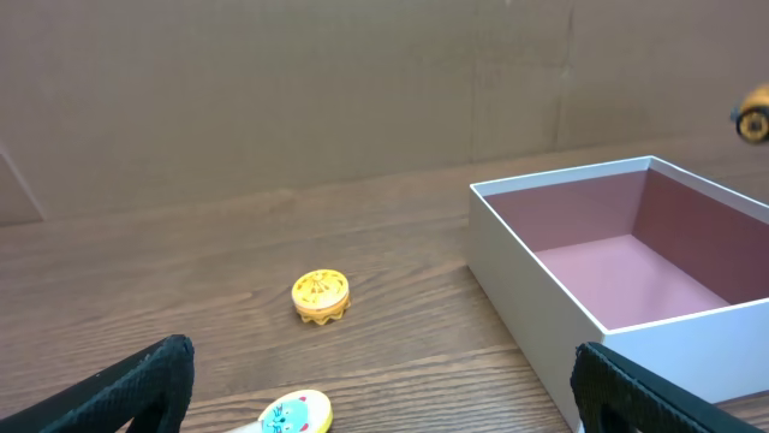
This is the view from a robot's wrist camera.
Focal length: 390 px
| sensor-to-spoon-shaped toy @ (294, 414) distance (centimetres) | 25.2 |
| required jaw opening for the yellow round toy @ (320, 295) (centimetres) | 4.9 |
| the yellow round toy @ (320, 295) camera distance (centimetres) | 34.2 |
